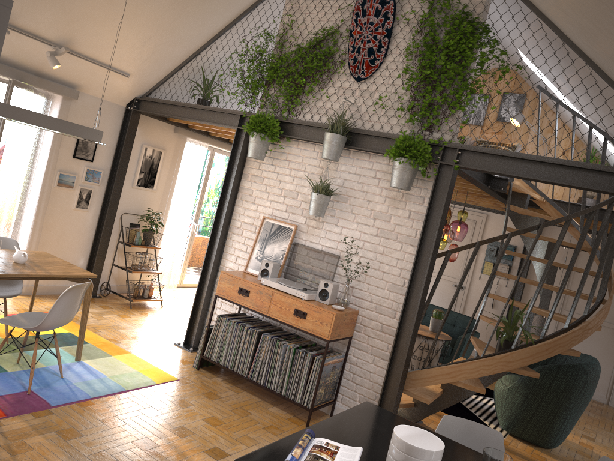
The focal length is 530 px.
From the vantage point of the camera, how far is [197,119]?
5.94 metres

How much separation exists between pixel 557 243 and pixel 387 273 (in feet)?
4.62

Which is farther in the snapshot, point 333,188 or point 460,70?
point 333,188

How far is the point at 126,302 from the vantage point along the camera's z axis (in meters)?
6.71

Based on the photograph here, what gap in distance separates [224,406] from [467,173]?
2843 mm

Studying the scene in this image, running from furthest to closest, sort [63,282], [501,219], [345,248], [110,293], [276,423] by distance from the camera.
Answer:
[501,219] > [110,293] > [63,282] > [345,248] > [276,423]

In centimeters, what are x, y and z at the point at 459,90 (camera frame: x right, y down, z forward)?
(125, -96, 435)

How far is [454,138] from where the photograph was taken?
4.46 meters

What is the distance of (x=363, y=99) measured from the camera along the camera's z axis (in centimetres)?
492

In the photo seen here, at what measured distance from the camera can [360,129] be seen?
4.86 metres

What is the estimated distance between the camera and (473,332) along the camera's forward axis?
17.3ft

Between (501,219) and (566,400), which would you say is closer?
(566,400)

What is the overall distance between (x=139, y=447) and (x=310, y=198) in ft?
7.93

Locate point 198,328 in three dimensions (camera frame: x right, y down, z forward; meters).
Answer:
(-1.13, 1.25, 5.51)

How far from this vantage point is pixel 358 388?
181 inches

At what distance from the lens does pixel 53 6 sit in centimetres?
488

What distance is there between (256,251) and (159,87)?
8.33 feet

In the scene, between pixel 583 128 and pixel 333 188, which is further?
pixel 583 128

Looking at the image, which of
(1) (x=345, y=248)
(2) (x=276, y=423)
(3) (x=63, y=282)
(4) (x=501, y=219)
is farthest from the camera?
(4) (x=501, y=219)

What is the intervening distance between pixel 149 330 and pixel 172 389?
1.54 meters

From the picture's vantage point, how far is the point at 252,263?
205 inches

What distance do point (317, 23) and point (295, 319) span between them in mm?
2886

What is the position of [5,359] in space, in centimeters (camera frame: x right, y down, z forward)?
(-234, 118, 413)
